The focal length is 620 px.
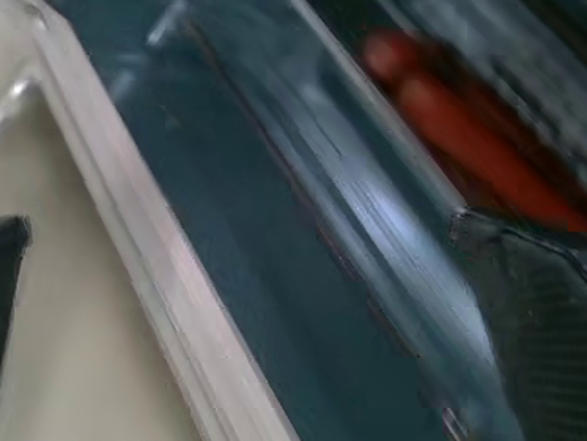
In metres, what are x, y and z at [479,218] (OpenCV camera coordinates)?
(0.028, -0.001, 0.100)

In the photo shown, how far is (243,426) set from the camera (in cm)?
20.1

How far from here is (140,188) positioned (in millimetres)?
224

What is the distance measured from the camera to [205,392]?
0.663ft

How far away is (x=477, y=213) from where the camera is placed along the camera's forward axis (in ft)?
0.334

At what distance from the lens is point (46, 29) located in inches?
9.37

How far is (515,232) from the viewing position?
0.291ft

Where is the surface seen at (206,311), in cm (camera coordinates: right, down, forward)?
(-3.0, 3.1, 21.0)

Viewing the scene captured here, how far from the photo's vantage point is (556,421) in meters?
0.082

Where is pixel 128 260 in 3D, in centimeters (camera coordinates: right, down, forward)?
(-5.8, 1.4, 21.2)

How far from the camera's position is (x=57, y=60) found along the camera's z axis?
0.234 meters

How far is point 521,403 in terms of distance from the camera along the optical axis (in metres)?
0.089
